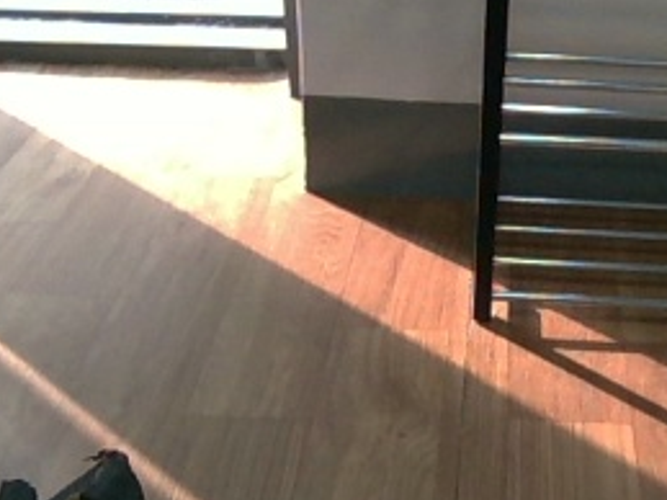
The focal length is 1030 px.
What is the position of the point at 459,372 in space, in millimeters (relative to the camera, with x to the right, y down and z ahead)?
(110, 106, 881)

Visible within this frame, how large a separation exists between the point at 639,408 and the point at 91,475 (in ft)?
2.588

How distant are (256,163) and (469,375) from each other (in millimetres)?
502

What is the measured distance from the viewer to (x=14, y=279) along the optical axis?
105.8 cm

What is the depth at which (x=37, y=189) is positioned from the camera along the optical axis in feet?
4.075

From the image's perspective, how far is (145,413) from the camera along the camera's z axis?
2.826 feet

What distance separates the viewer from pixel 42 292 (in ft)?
3.394

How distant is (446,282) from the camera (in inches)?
39.63

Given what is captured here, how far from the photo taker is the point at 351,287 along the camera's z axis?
100.7cm

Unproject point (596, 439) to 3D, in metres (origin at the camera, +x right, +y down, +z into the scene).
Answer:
(0.210, 0.151, 0.799)

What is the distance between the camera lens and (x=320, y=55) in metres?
1.108

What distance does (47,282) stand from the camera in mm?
1049

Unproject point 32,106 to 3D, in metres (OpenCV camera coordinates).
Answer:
(-0.411, -0.196, 1.483)

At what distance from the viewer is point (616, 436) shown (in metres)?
0.800
